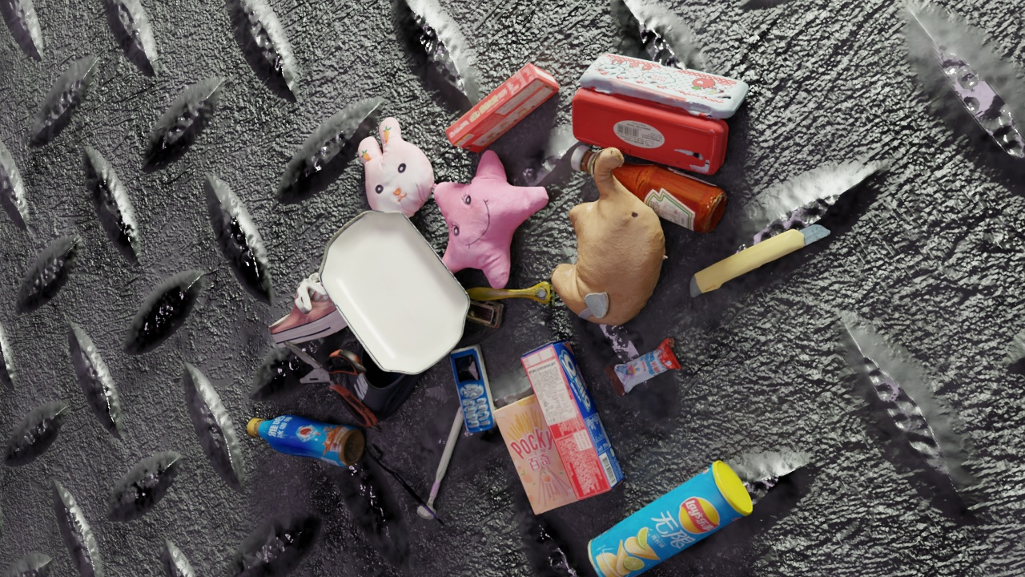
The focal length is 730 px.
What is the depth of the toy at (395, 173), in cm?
110.8
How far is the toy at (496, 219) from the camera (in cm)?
103.3
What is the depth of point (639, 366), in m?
0.94
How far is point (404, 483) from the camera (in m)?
1.13
